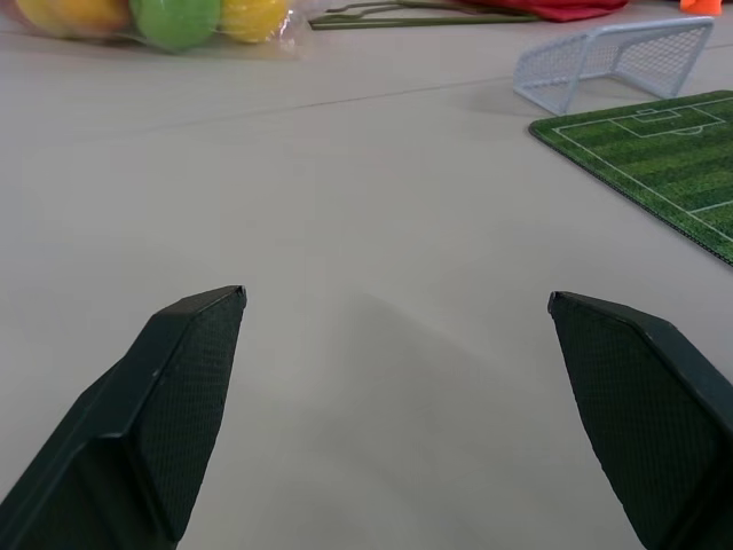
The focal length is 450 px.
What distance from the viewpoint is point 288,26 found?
395mm

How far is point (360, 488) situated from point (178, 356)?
0.061 meters

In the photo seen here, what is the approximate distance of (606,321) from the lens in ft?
0.264

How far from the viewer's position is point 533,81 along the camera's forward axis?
0.343 m

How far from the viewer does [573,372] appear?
92 millimetres

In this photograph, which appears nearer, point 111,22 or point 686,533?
point 686,533

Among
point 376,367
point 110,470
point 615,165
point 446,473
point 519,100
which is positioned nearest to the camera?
point 110,470

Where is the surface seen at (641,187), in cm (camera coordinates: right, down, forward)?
(14.9, -4.8, 23.9)

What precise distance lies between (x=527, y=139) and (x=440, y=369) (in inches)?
7.98

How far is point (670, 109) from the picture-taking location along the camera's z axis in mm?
319

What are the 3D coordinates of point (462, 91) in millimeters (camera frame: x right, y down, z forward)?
(75, -143, 345)

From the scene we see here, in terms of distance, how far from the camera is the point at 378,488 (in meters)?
0.107

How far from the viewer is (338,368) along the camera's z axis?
14.0 centimetres

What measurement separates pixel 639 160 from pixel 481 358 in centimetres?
19.6

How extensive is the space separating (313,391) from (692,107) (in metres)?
0.355

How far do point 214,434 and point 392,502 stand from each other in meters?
0.047

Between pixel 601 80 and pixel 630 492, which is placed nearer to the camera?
pixel 630 492

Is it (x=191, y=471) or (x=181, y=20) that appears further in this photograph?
(x=181, y=20)

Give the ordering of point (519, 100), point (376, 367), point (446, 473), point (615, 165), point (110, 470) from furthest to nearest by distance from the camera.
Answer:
point (519, 100) → point (615, 165) → point (376, 367) → point (446, 473) → point (110, 470)

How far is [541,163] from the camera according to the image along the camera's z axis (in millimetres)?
262

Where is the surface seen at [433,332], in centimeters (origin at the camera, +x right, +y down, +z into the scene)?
(2.3, 1.9, 15.4)

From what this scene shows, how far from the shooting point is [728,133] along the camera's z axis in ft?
0.953
